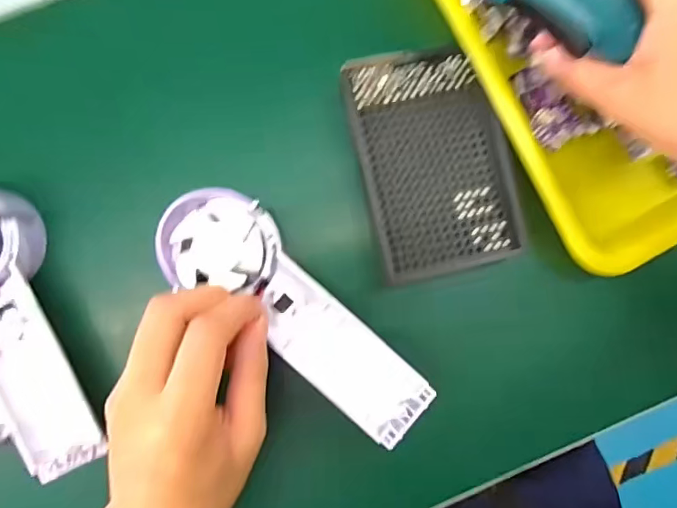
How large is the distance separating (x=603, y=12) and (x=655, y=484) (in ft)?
3.751

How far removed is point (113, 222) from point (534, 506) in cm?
39.4

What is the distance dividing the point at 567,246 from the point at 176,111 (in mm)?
341

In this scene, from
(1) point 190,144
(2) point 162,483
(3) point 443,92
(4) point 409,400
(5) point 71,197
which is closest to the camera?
(2) point 162,483

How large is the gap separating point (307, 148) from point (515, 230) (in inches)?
11.27

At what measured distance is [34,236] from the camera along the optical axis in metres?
0.291

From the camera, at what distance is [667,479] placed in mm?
1031

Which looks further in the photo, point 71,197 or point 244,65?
point 244,65

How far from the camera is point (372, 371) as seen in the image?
0.909ft

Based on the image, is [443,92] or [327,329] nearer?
[327,329]

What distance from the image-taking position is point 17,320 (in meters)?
0.279

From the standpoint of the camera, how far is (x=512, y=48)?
311 millimetres

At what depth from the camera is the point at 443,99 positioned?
31.0 cm

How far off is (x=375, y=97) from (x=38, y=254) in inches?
9.01

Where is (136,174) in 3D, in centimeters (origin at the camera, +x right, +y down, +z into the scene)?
(-16.9, -6.7, 40.6)

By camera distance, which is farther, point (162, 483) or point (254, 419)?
point (254, 419)

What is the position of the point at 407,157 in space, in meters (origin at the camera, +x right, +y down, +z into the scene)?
(0.044, -0.061, 0.308)

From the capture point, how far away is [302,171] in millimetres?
535

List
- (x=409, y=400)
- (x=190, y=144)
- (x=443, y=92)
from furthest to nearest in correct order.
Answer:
(x=190, y=144) > (x=443, y=92) > (x=409, y=400)

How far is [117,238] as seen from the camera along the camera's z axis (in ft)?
1.249

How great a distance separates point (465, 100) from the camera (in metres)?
0.310

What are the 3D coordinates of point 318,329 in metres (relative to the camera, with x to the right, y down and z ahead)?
(-0.012, 0.043, 0.276)

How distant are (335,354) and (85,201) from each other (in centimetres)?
23.0
